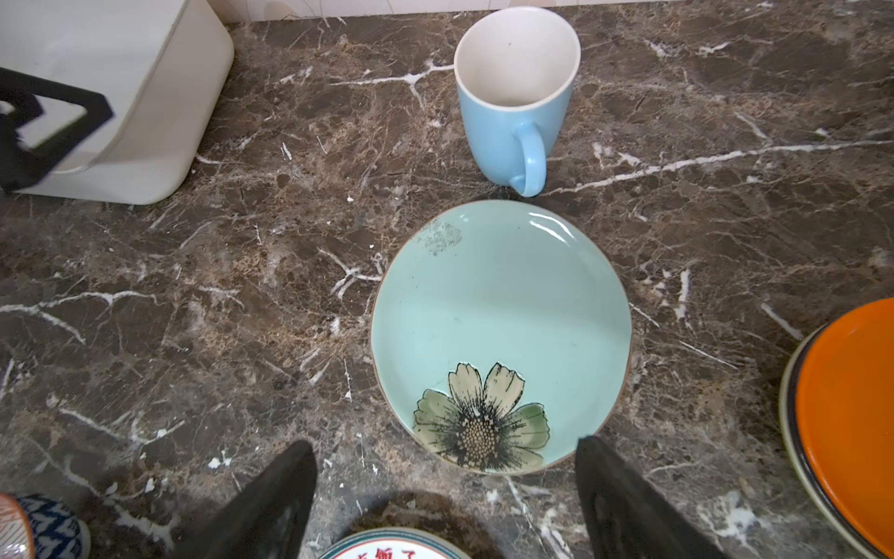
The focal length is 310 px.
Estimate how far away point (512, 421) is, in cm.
23.4
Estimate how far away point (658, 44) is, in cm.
31.5
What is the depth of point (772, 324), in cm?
23.3
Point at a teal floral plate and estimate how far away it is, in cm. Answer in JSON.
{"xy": [501, 310], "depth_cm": 26.1}
